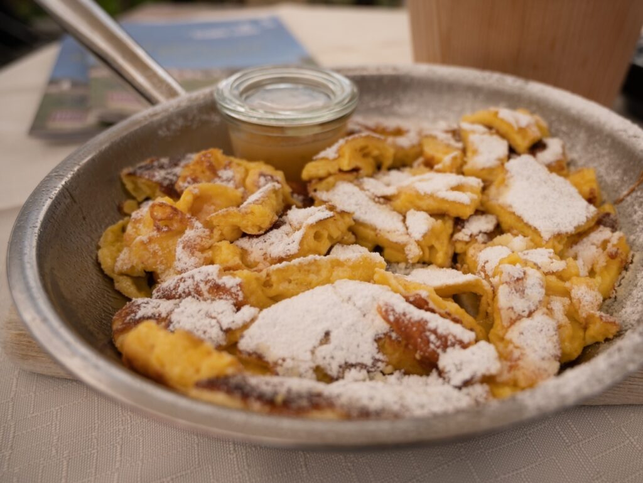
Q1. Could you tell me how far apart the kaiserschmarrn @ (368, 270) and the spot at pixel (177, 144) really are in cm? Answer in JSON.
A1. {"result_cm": 13.7}

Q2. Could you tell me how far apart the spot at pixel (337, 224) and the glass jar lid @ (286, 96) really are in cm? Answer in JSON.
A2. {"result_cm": 9.0}

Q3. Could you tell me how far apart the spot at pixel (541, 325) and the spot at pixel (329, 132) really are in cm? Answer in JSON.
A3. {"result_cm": 13.6}

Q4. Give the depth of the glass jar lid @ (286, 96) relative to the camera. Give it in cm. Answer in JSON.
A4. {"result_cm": 37.1}

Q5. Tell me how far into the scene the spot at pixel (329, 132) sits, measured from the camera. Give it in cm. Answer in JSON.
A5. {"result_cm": 35.4}

